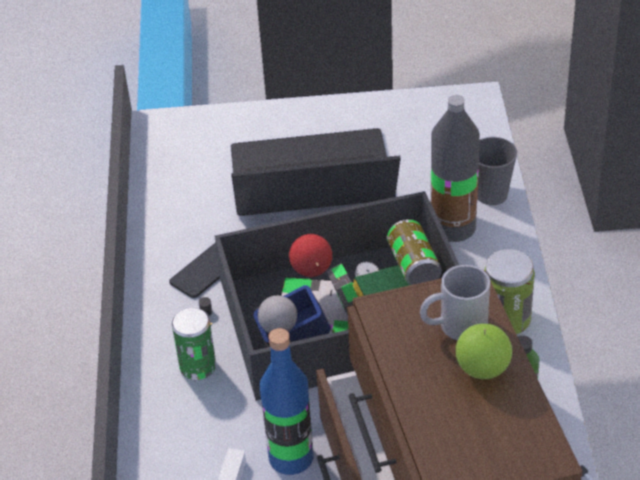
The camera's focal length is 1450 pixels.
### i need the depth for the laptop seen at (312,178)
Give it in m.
2.69 m

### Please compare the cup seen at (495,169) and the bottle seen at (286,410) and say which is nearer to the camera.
the bottle

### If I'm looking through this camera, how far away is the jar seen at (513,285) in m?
2.48 m

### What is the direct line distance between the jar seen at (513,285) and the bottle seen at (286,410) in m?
0.48 m

